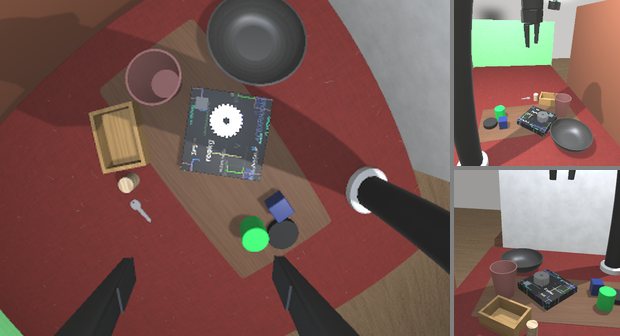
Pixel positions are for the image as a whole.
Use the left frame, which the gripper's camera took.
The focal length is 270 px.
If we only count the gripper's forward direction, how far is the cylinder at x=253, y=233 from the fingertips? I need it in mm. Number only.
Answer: 283
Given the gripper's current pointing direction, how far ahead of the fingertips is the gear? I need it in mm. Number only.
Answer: 290
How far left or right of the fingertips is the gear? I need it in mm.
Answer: 36 right
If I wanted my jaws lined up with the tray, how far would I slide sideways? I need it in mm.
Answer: 145 left
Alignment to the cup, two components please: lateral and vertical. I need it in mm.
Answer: 83 left, 145 up
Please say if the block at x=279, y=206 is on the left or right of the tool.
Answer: right
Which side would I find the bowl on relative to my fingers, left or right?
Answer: right
